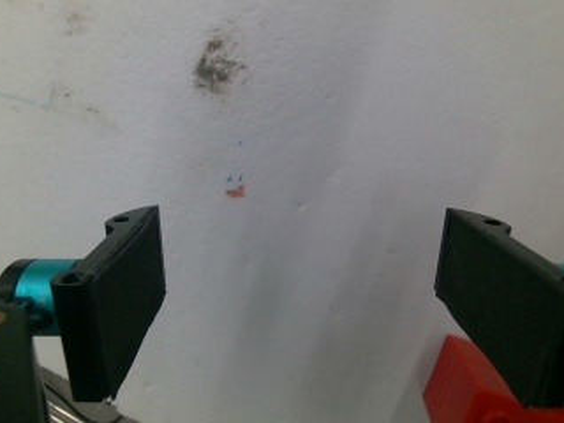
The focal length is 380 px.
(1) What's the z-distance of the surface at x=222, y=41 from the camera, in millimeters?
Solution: Approximately 157 millimeters.
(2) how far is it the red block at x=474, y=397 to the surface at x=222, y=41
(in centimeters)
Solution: Approximately 15.9 centimeters.
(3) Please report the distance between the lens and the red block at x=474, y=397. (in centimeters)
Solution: Approximately 12.6 centimeters.
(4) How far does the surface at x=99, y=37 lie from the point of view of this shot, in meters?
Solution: Approximately 0.166 meters.
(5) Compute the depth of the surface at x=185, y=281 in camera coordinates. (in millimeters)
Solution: Approximately 175 millimeters.
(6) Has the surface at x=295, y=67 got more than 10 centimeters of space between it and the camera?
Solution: Yes.
